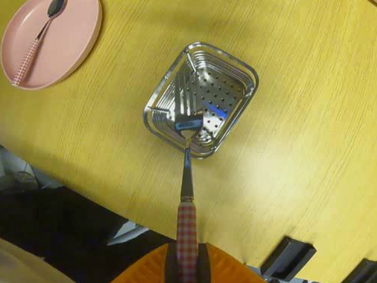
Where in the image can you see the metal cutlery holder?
(230, 73)

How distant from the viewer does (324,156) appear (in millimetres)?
291

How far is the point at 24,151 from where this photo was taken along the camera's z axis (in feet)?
1.179

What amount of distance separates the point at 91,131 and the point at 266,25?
295mm

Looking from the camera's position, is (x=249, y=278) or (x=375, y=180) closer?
(x=249, y=278)

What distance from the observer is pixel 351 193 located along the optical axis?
0.941 feet

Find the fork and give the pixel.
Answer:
(187,187)

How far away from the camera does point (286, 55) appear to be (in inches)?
11.41

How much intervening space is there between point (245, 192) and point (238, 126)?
98 mm

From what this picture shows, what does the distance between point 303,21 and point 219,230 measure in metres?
0.353

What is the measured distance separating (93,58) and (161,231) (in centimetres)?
30.4

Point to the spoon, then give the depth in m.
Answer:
(40, 37), 0.324 m

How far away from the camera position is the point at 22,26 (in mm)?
325

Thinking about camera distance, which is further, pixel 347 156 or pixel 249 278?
pixel 347 156

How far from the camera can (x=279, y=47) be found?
0.952 feet

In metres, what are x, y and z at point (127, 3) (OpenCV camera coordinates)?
(-0.093, -0.240, 0.314)

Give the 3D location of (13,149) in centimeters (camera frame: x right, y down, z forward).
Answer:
(-30.9, 1.3, 36.3)

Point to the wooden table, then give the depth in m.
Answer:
(343, 118), 0.284 m

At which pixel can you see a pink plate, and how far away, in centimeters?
[74,31], 32.1 centimeters

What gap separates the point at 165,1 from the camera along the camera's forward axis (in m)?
0.306

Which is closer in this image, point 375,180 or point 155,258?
point 155,258

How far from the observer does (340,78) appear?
0.280 meters
